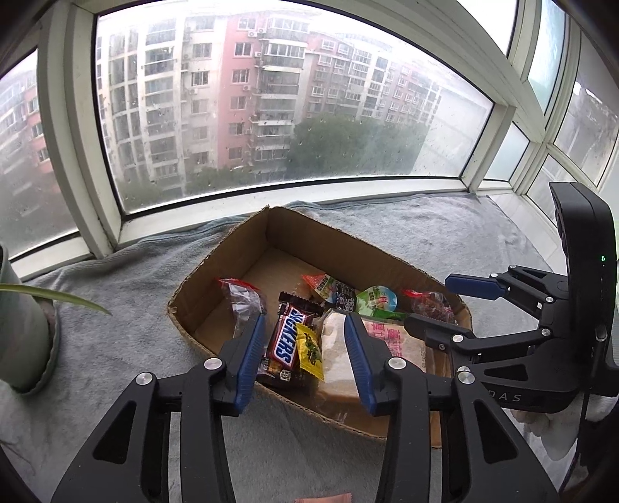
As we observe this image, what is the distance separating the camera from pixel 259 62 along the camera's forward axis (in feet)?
0.684

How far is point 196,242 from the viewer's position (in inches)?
11.08

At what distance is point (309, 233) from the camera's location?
10.59 inches

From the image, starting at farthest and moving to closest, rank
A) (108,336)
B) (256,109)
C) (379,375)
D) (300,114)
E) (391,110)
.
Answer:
(391,110), (300,114), (256,109), (108,336), (379,375)

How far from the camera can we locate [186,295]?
0.182 m

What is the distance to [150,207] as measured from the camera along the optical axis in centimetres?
27.8

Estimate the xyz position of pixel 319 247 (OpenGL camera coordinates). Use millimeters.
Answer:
(17, 11, -273)

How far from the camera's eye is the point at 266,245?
29.2 cm

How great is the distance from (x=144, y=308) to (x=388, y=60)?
474 millimetres

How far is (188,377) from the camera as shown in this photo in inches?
2.59

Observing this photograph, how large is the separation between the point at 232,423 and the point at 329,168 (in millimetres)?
385

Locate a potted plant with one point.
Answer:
[23,329]

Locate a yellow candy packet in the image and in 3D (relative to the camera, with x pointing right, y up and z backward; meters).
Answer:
(310,350), at (0.004, -0.070, -0.170)

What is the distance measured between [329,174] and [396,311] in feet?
0.841

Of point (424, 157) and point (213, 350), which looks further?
point (424, 157)

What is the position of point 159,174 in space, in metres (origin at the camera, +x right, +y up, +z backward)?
(-0.192, 0.109, -0.257)

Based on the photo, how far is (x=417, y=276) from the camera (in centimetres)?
23.8

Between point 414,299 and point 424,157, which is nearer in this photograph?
point 414,299

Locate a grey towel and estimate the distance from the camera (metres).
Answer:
[116, 310], 0.202 metres

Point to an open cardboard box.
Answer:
(228, 248)

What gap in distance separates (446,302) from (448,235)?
0.820ft

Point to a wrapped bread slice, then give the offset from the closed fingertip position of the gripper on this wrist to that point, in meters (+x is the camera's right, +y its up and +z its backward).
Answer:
[337,356], offset (0.027, -0.047, -0.052)
